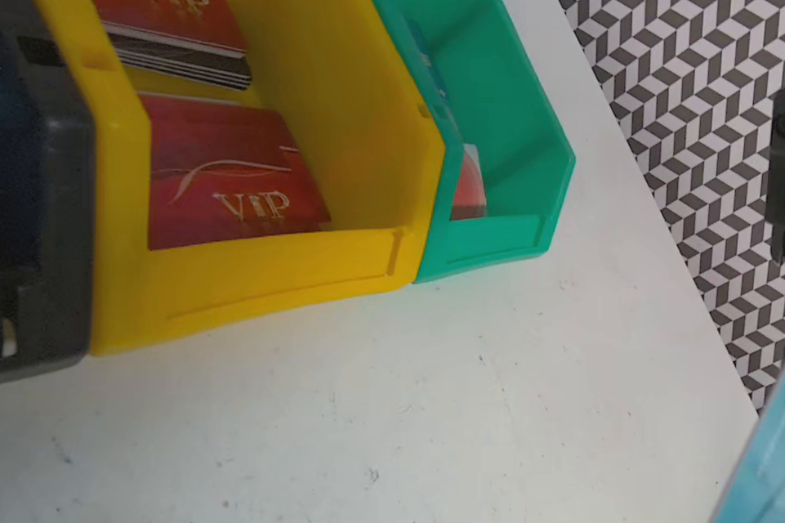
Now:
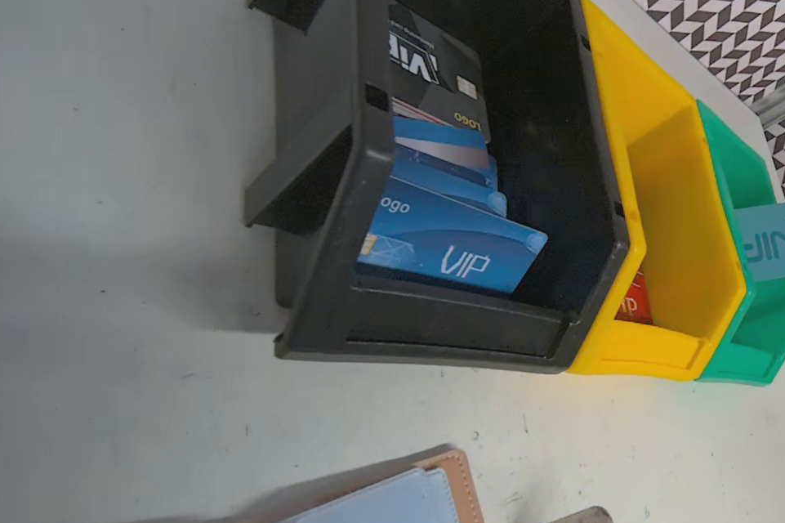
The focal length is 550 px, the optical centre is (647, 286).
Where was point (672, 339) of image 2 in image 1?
[341, 243]
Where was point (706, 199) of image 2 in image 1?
[356, 16]
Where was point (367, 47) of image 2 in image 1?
out of view
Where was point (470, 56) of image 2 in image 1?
out of view
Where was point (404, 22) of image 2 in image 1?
out of view
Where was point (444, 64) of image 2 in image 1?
out of view
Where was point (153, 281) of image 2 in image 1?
out of view
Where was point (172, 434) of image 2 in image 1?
out of view
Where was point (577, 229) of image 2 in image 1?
out of view
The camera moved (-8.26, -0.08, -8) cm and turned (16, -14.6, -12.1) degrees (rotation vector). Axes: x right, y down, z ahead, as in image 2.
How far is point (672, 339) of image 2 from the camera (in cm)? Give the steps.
In image 1: (341, 243)
Lens distortion: small
With the camera's turn undone = (341, 243) rotated by (-16, 14.6, 12.1) degrees = (502, 350)
Disparity in x = 502 - 672 = -170 px
Pixels from centre = 502 - 647 = -145 px
Depth = (focal length * move right - pixels from centre * move ahead) / disparity = (550 * (-8.26) - (-145) * (-8)) / (-170) = (-4543 - 1160) / (-170) = -5703 / (-170) = 33.5 cm
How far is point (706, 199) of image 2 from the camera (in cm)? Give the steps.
In image 1: (356, 16)
Lens distortion: small, but non-square pixels can throw off triangulation
Estimated depth ~ 36.9 cm
